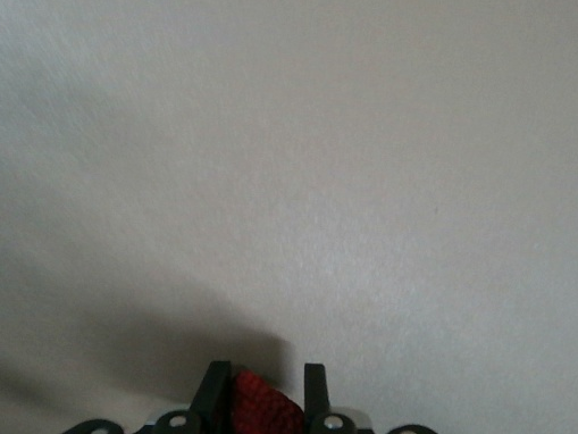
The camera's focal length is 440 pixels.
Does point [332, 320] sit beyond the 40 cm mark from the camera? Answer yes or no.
no
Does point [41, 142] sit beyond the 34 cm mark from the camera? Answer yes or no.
no
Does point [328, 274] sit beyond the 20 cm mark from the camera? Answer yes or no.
no
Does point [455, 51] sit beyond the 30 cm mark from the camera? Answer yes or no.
no
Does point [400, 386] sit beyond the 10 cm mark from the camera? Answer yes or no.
yes
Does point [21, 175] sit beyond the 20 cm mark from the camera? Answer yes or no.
no
